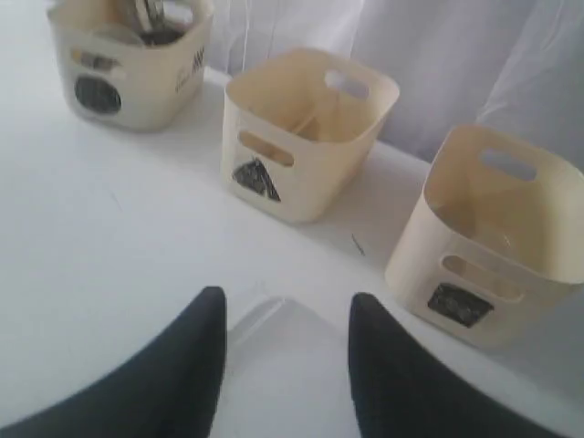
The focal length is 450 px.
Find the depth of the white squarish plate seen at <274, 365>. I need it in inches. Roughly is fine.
18 in
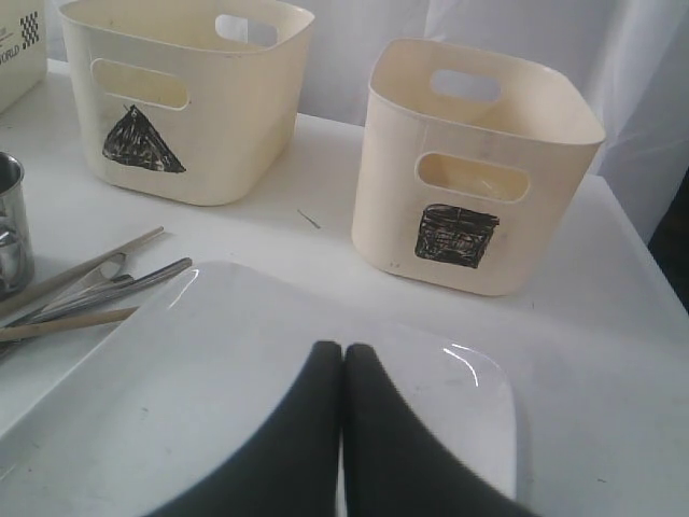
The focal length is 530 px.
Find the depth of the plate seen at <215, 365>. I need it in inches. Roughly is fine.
14 in
